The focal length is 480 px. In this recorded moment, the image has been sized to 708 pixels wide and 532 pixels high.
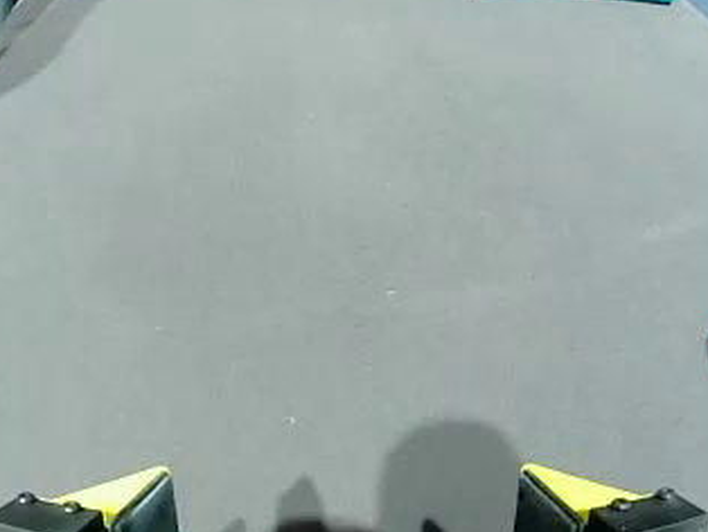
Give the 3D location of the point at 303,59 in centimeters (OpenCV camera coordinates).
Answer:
(-4.2, -17.6, 38.0)

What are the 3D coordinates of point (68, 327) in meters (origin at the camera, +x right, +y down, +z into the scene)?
(-0.178, 0.036, 0.260)

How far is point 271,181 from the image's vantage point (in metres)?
0.31

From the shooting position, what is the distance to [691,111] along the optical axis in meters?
0.35

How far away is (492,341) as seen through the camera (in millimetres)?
248

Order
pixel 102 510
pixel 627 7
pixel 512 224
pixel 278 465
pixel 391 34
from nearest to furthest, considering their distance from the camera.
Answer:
pixel 102 510 → pixel 278 465 → pixel 512 224 → pixel 391 34 → pixel 627 7

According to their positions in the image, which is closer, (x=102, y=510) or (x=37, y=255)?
(x=102, y=510)

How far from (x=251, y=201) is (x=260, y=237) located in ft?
0.10

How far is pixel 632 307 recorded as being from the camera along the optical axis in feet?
0.84

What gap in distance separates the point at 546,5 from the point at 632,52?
0.11 meters

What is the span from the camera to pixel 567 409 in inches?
8.92

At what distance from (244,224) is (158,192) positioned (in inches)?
2.90

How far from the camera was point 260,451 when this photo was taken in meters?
0.22

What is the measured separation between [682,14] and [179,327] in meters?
0.68

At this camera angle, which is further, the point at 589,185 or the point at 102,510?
the point at 589,185

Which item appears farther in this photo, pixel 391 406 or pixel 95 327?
pixel 95 327

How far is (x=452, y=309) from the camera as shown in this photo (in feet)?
0.85

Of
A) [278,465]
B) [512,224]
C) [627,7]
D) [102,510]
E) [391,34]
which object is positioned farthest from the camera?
[627,7]

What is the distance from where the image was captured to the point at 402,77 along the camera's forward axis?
1.189ft

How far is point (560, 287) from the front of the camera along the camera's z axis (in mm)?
264

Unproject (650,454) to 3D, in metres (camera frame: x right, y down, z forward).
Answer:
(0.163, 0.099, 0.210)

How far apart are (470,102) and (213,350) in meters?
0.26

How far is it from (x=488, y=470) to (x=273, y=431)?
0.11m
